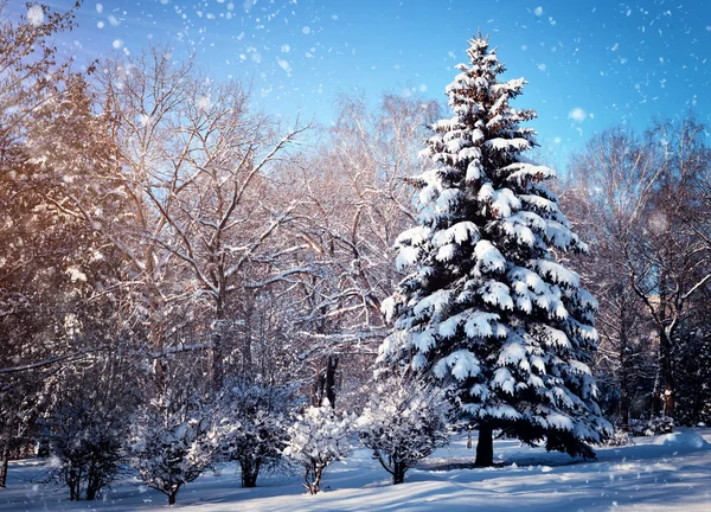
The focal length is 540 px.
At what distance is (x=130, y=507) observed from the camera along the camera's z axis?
8727mm

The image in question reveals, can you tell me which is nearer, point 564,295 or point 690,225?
point 564,295

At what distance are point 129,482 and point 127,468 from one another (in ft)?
1.16

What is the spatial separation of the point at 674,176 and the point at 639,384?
483 inches

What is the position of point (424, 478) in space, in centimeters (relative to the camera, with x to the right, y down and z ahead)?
(138, 441, 1068)

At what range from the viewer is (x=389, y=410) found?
32.4ft

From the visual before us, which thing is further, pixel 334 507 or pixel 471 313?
pixel 471 313

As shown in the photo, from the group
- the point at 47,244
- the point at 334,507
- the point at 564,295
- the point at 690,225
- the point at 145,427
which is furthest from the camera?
the point at 690,225

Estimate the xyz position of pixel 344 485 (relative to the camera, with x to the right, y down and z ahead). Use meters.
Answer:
(-0.22, 4.56, 10.69)

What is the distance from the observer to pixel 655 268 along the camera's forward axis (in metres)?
25.6

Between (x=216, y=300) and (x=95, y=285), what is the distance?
14.3 feet

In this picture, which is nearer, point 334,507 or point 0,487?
point 334,507

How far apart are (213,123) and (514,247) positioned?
1209cm

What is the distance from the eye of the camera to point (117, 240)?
1823cm

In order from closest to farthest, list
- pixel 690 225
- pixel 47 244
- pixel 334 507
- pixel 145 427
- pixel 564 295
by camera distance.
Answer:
pixel 334 507
pixel 145 427
pixel 47 244
pixel 564 295
pixel 690 225

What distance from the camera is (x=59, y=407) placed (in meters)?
10.3

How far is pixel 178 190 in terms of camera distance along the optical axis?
65.2 ft

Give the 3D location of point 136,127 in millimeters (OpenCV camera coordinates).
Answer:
(-8095, -4761, 19906)

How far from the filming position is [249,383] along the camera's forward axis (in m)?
11.4

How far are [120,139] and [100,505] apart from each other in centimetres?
1416

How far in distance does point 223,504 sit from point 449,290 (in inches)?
287

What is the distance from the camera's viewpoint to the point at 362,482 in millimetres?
10953

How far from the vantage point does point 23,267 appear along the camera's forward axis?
11.1 meters
